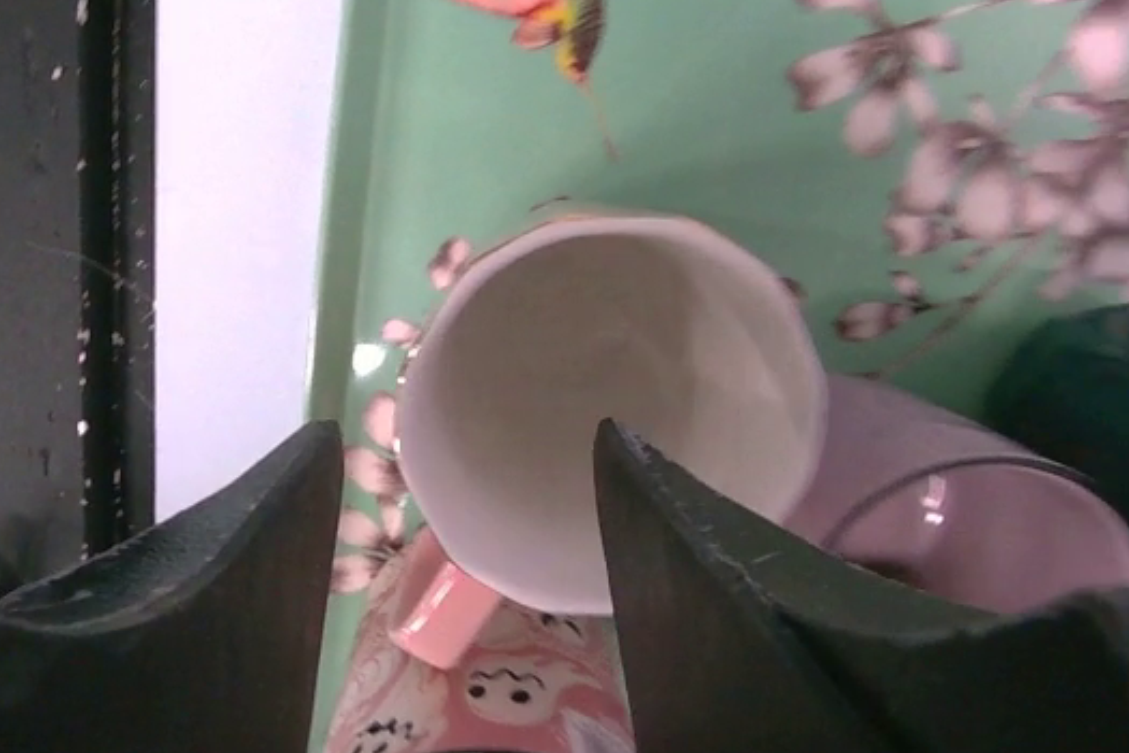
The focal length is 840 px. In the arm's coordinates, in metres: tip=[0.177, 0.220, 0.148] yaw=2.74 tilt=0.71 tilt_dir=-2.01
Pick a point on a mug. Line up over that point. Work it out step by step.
Mug: pixel (504, 751)
Going straight down, the gripper lands at: (460, 323)
Error right in the picture ≈ 0.007 m
Error up in the picture ≈ -0.071 m
Picture right, in the arm's axes = (cos(yaw), sin(yaw)) = (cos(2.74), sin(2.74)) = (-0.920, 0.391)
Picture up, in the arm's axes = (-sin(yaw), cos(yaw)) = (-0.391, -0.920)
Move = error right * picture right + error up * picture up = 0.007 * (-0.920, 0.391) + (-0.071) * (-0.391, -0.920) = (0.021, 0.068) m
Goal = tip + move = (0.177, 0.220) + (0.021, 0.068) = (0.198, 0.288) m
Distance to move = sqrt(0.021^2 + 0.068^2) = 0.071 m
Lined up to begin with (within 0.02 m)? 0.071 >= 0.02, so no
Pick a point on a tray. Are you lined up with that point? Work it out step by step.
Tray: pixel (949, 196)
Going straight down, the gripper lands at: (460, 323)
Error right in the picture ≈ 0.155 m
Error up in the picture ≈ 0.041 m
Picture right, in the arm's axes = (cos(yaw), sin(yaw)) = (cos(2.74), sin(2.74)) = (-0.920, 0.391)
Picture up, in the arm's axes = (-sin(yaw), cos(yaw)) = (-0.391, -0.920)
Move = error right * picture right + error up * picture up = 0.155 * (-0.920, 0.391) + 0.041 * (-0.391, -0.920) = (-0.159, 0.023) m
Goal = tip + move = (0.177, 0.220) + (-0.159, 0.023) = (0.018, 0.243) m
Distance to move = sqrt((-0.159)^2 + 0.023^2) = 0.161 m
Lined up (within 0.02 m)? 0.161 >= 0.02, so no
